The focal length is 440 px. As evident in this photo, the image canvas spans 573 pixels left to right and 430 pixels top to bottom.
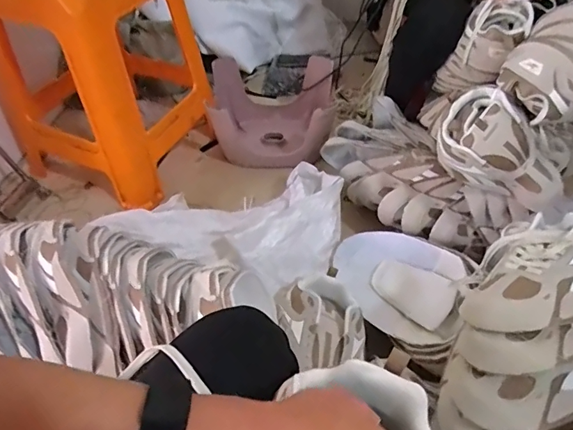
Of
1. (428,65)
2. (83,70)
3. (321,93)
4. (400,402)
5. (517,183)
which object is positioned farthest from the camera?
(321,93)

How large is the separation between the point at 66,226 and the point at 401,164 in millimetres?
637

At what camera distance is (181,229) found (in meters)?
0.807

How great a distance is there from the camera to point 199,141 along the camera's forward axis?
3.648ft

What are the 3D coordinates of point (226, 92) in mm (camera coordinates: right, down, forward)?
(-157, -322, 1170)

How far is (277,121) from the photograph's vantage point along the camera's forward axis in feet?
3.807

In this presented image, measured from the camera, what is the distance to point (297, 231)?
2.637ft

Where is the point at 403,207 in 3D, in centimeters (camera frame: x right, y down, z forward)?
(21.7, -1.4, 82.5)

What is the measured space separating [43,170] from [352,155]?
0.751 metres

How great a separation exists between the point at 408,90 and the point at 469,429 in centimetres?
77.1

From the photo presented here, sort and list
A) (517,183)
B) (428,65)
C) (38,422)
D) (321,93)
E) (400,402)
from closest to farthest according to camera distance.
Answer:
(38,422), (400,402), (517,183), (428,65), (321,93)

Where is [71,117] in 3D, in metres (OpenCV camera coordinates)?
(-0.565, -0.256, 1.167)

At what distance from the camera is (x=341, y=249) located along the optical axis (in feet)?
2.704

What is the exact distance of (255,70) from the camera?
1.345m

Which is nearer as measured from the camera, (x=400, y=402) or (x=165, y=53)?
(x=400, y=402)

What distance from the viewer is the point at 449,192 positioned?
84.6cm

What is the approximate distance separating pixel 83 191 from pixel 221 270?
1.779 ft

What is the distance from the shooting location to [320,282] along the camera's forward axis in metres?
0.729

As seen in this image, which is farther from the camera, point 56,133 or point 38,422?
point 56,133

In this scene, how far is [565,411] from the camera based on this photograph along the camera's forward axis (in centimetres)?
51.1

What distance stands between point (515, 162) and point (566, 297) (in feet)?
0.861

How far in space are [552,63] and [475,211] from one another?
268 mm
